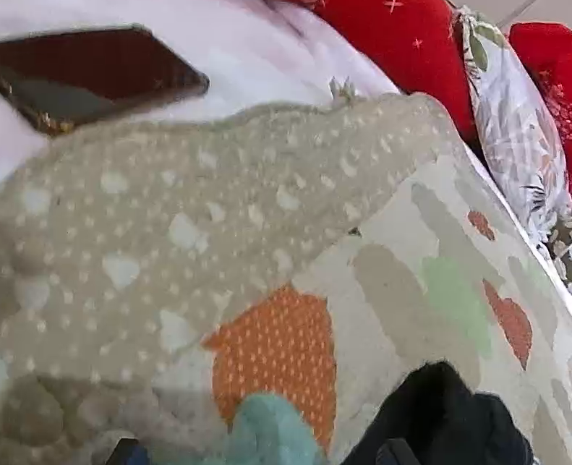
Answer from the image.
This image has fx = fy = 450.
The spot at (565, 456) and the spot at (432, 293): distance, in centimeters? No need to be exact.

23 cm

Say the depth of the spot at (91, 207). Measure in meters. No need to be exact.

0.15 m

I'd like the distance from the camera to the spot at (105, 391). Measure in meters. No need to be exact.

0.12 m

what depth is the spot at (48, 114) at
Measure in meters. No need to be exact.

0.17 m

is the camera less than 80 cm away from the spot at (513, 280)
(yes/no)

yes

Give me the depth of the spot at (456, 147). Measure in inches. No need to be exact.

25 in

